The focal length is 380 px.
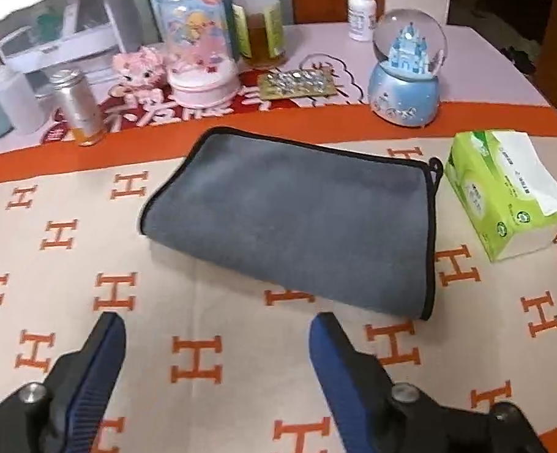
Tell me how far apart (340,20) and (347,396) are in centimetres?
80.1

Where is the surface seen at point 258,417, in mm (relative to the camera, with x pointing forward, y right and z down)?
(281, -12, 157)

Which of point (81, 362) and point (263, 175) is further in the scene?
point (263, 175)

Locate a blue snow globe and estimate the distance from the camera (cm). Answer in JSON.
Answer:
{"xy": [406, 76], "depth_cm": 42.8}

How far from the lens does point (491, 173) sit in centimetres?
34.4

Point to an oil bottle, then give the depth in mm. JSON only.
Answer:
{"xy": [259, 14], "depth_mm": 499}

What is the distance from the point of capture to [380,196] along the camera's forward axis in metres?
0.397

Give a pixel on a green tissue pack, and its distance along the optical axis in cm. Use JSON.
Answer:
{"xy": [504, 192], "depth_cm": 33.0}

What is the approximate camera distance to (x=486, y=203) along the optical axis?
342 mm

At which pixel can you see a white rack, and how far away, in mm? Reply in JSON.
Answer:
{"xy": [57, 2], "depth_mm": 463}

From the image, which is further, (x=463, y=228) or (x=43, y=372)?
(x=463, y=228)

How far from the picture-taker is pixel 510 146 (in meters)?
0.359

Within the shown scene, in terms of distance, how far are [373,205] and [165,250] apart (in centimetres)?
22.5

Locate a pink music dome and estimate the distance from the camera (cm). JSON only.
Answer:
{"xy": [204, 57], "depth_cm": 49.5}

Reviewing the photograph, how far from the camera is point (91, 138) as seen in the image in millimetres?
486

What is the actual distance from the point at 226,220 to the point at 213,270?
0.054 m

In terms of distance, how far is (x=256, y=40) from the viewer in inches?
21.07

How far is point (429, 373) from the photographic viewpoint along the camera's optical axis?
295 millimetres

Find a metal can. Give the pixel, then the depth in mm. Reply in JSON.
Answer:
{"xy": [78, 103], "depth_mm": 445}

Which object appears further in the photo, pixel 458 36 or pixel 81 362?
pixel 458 36

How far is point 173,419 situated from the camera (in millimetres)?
279

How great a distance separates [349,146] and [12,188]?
0.483 m

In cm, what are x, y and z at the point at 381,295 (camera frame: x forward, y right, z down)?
(32.0, 9.2, 6.0)
